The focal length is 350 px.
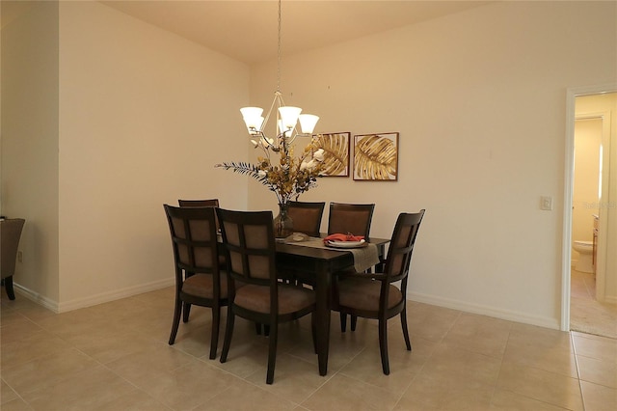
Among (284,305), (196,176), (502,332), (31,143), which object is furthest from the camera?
(196,176)

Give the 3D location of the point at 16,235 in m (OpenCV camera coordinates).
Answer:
(-2.81, 0.29, 3.33)

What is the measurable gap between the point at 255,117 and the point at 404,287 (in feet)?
5.56

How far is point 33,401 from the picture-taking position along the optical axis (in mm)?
1846

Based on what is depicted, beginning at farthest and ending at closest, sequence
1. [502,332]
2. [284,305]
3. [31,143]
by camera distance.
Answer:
[31,143] → [502,332] → [284,305]

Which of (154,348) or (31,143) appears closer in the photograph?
(154,348)

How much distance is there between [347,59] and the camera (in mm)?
4043

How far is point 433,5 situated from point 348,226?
221 centimetres

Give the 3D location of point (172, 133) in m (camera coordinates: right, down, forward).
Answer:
(-1.59, -0.84, 4.03)

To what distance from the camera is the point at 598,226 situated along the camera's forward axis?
3.70 m

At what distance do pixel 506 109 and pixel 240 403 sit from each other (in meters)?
3.17

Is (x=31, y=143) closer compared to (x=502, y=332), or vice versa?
(x=502, y=332)

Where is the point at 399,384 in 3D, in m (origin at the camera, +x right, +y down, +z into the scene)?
(0.54, 1.06, 2.05)

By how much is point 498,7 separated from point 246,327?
3625 mm

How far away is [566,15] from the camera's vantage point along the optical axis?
2869 millimetres

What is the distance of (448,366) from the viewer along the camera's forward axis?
7.45ft

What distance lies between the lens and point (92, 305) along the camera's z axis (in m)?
3.35

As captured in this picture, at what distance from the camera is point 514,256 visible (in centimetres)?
312

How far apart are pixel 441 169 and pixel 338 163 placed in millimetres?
1180

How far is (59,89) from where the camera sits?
3100mm

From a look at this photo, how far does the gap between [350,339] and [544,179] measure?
213 cm

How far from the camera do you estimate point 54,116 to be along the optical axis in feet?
10.3
